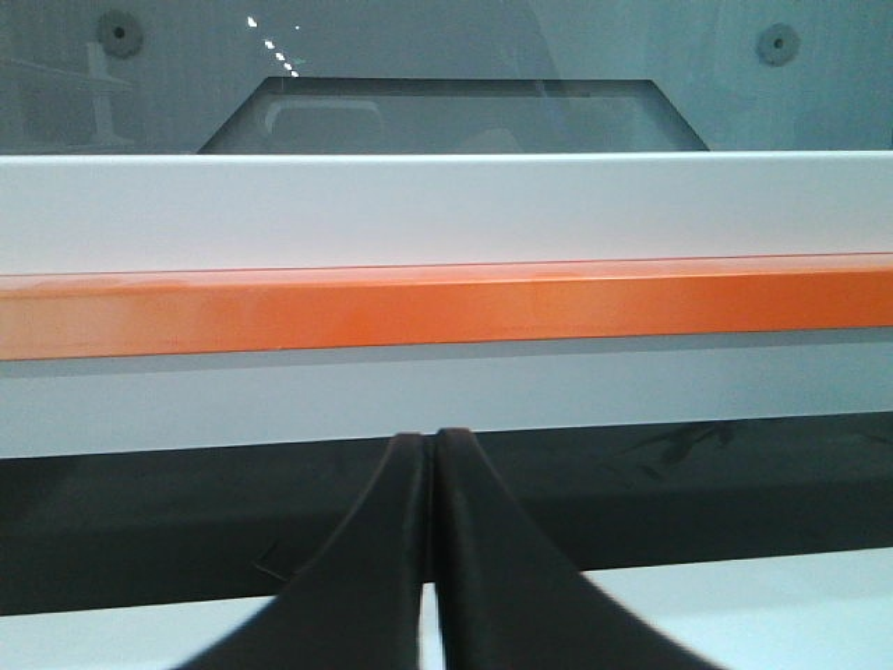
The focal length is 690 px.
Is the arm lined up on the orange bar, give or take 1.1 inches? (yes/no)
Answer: Yes.
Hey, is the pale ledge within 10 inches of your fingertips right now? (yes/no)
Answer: Yes.
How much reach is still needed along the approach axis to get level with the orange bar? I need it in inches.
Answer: 3.8 inches.
